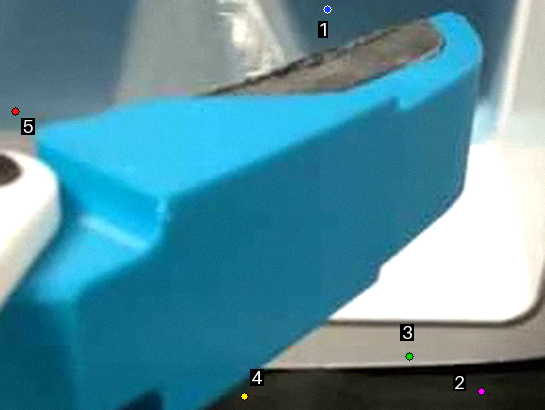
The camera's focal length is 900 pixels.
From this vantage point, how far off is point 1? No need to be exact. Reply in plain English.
Point 1 lies at roughly 403 mm from the camera.
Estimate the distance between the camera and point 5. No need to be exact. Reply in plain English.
Relative to the camera, point 5 sits at a depth of 354 mm.
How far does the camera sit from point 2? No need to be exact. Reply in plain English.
By my estimate, point 2 is 288 mm from the camera.
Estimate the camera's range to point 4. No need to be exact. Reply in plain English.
Point 4 appears at a camera distance of 292 mm.
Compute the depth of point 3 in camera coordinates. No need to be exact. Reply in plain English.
From the viewpoint of this photo, point 3 is 289 mm away.
